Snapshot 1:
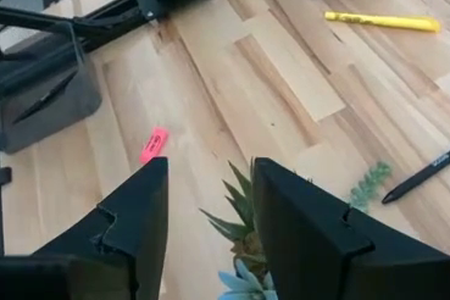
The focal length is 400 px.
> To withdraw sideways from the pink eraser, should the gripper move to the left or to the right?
right
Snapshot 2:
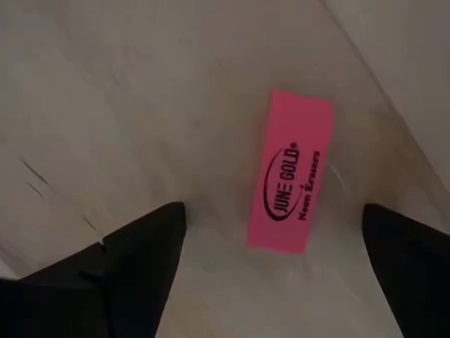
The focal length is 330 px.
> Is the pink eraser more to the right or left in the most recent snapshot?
right
